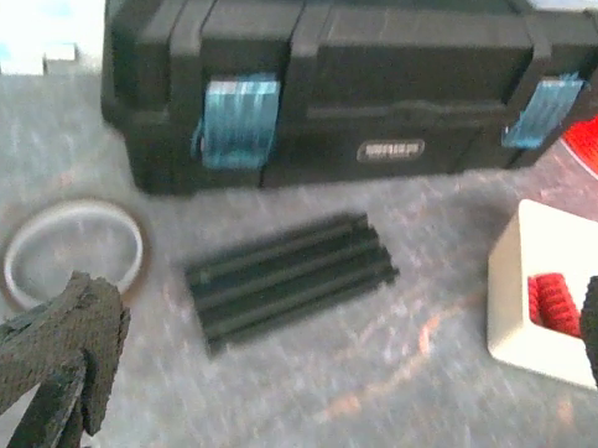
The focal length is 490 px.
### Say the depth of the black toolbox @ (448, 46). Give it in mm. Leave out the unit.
331

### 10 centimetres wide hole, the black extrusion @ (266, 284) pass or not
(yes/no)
yes

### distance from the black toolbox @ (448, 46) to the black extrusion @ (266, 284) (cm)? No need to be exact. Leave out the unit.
21

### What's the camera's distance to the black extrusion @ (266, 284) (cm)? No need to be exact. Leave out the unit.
35

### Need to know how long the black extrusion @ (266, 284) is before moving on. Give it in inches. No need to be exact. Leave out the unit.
6

